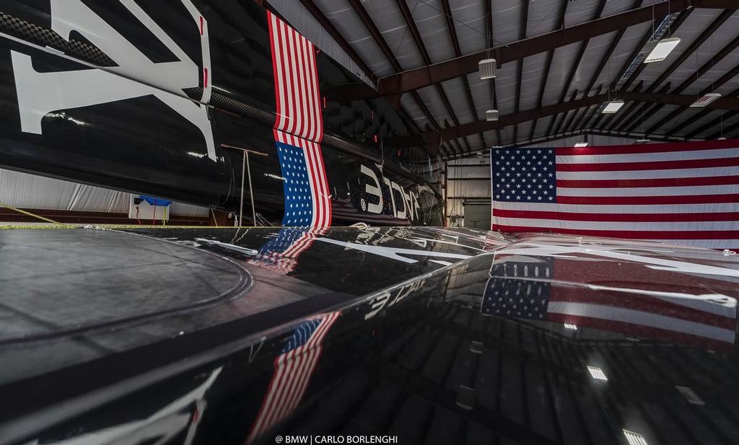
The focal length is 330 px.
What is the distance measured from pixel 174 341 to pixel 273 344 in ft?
0.27

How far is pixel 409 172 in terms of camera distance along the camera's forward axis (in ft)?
13.3

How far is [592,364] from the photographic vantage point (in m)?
0.29

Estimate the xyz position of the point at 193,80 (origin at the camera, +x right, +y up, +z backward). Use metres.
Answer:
(-0.76, 0.61, -1.43)

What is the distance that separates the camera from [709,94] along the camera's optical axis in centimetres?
705

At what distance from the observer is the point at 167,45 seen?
1337 mm

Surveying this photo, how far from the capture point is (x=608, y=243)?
6.92 ft

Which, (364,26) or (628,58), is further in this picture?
(628,58)

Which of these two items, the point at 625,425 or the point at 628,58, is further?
the point at 628,58

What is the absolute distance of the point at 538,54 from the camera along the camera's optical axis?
20.7 ft

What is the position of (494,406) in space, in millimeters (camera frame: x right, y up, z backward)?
(82, -121, -219)

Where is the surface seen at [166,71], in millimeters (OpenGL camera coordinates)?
(-806, 599, -1325)

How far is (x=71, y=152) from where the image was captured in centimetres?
106

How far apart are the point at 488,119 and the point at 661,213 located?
13.0ft

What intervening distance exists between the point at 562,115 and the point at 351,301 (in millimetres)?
12561

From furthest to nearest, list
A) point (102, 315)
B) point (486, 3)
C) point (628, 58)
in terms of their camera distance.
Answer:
point (628, 58), point (486, 3), point (102, 315)

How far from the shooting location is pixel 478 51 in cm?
598

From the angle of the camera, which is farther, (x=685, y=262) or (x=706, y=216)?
(x=706, y=216)

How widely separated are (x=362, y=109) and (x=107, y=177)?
208 cm

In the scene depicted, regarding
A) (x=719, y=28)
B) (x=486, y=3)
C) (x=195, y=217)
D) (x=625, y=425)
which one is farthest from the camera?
(x=719, y=28)

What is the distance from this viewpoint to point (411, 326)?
0.37 meters

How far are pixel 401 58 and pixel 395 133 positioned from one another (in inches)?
120

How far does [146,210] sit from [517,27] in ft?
19.4
